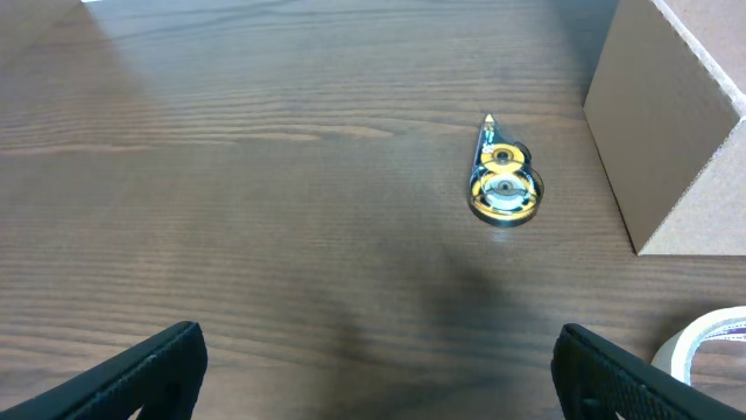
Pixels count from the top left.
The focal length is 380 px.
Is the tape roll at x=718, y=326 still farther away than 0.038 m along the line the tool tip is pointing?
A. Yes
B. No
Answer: A. Yes
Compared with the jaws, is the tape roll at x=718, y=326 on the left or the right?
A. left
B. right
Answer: B. right
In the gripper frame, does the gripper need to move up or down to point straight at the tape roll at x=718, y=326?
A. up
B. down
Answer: B. down
